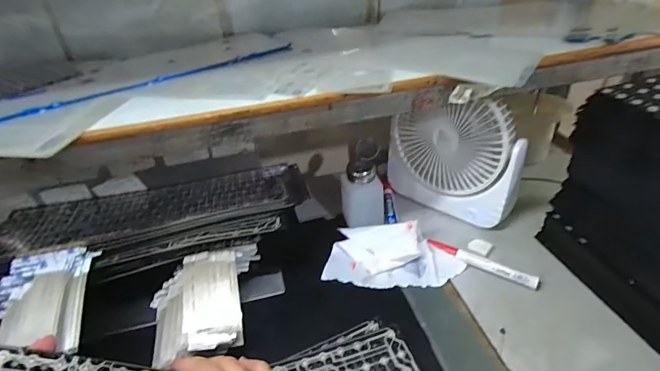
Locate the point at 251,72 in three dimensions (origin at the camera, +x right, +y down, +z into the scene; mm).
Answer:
(-91, -131, 456)

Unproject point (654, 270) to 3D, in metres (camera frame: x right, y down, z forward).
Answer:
(0.328, 0.086, 0.397)

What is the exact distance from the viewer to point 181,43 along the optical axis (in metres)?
0.598

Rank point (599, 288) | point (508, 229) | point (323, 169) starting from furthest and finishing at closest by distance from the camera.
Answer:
point (323, 169), point (508, 229), point (599, 288)

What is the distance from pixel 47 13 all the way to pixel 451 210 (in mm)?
646

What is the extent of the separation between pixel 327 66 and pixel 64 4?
40.9 cm

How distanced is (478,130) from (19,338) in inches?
21.74

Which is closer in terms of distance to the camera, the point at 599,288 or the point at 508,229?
the point at 599,288

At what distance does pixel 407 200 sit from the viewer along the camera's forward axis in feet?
2.116

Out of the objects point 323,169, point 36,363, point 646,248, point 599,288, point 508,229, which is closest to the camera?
point 36,363

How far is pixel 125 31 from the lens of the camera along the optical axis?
0.579 metres

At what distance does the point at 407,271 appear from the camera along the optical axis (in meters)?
0.509

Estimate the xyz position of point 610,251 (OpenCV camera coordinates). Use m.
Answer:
(0.318, 0.075, 0.444)

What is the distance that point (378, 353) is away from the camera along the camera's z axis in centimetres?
40.3

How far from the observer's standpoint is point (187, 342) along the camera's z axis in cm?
40.4

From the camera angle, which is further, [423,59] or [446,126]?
[446,126]

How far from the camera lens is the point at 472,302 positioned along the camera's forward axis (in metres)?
0.471

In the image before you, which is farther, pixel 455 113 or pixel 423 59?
pixel 455 113

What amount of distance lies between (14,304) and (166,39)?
15.71 inches

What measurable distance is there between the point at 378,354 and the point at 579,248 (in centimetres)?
29.0

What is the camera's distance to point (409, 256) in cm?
51.4

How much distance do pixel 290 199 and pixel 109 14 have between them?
0.389 meters

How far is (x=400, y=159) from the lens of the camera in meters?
0.619
